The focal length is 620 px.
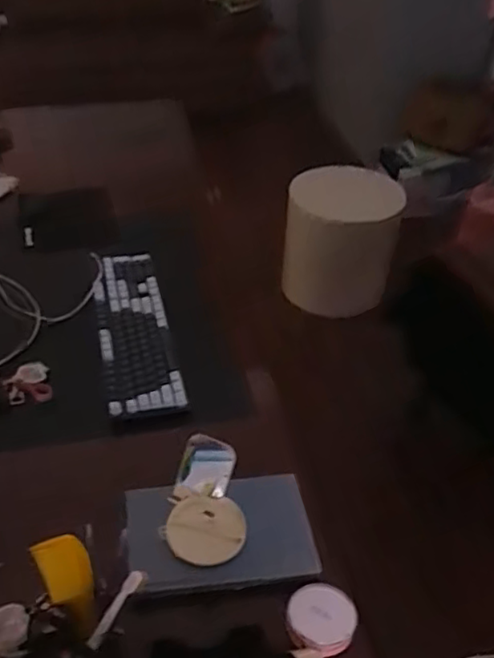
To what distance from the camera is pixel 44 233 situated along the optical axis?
51.99 inches

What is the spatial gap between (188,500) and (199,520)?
0.029 m

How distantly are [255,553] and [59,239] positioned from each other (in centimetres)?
85.3

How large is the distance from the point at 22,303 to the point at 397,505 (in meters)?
0.980

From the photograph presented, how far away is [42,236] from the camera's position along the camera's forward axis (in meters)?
1.325

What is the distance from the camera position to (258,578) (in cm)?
71.8

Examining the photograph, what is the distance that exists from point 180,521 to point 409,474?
892 millimetres

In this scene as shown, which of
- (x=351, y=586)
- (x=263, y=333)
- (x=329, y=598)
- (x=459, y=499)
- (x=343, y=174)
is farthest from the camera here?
(x=343, y=174)

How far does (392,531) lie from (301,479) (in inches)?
10.59

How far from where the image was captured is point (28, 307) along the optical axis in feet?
3.746

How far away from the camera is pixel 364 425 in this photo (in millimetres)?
1628

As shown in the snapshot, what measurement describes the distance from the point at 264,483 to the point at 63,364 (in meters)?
0.439

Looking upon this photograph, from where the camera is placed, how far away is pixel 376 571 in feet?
5.108

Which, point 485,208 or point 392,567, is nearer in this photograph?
point 392,567

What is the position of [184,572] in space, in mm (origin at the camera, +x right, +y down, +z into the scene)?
(-76, 297, 724)

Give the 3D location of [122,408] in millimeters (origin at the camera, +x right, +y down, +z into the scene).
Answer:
(-189, 122, 930)

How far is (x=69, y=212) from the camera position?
1.305 m

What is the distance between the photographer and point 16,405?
95.4 cm

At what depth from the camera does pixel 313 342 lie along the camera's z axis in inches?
71.02

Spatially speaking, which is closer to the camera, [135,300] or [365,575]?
[135,300]

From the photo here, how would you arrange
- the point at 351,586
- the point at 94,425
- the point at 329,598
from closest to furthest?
the point at 329,598 → the point at 94,425 → the point at 351,586

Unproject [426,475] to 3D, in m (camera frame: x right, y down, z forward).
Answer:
(0.428, 0.354, 1.473)

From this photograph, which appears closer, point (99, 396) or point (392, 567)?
point (99, 396)
